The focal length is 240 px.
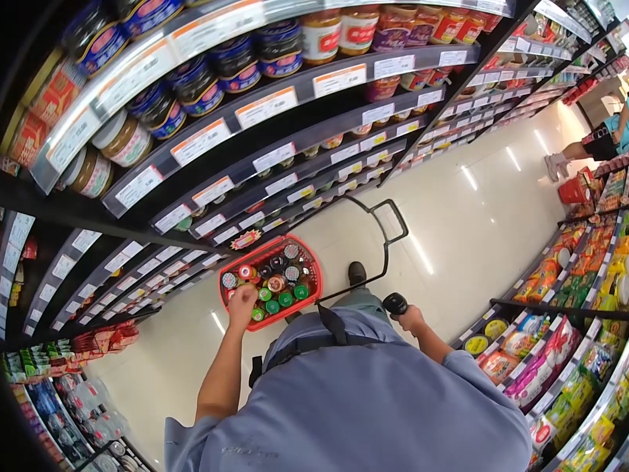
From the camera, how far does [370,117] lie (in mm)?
516

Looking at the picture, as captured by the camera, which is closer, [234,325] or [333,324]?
[333,324]

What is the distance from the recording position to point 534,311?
87.0 cm

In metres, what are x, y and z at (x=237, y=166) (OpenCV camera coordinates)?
(-0.165, -0.143, 0.475)

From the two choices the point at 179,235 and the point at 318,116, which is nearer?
the point at 318,116

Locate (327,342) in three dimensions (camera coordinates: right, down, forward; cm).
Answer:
(1.8, 18.1, 38.4)

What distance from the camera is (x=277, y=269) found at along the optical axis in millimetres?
1145

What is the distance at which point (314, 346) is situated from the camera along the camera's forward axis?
38.2 cm

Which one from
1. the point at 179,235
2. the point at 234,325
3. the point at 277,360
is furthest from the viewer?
the point at 179,235

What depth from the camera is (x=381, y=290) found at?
135.8 centimetres

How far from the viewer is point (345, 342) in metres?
0.39

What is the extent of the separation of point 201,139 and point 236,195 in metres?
0.34

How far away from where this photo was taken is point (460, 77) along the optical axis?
46.7 centimetres

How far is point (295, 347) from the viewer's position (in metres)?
0.39

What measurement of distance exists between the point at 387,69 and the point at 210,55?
299mm

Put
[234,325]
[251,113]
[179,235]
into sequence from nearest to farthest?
[251,113] < [234,325] < [179,235]

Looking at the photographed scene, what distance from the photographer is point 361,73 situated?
1.108ft

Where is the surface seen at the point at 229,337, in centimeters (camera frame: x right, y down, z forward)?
(-20.1, 22.9, 49.6)

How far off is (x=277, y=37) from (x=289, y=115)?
0.614ft

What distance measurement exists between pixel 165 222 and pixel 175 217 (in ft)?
0.09

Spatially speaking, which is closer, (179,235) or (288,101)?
(288,101)

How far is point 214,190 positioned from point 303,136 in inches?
8.90

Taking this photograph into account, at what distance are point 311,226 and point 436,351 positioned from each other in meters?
1.06
